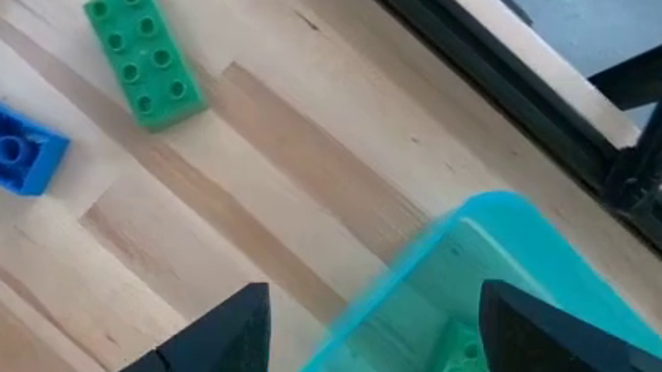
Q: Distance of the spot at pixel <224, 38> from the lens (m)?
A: It's about 0.270 m away.
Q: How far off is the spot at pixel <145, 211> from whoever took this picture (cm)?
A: About 26.5 cm from the camera.
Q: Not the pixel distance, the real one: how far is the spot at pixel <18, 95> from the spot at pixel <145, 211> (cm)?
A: It's about 8.6 cm.
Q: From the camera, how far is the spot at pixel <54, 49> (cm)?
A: The camera is 26.6 cm from the spot at pixel <54, 49>.
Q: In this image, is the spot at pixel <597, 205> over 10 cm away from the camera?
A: Yes
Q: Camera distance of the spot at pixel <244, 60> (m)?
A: It's about 0.270 m away.
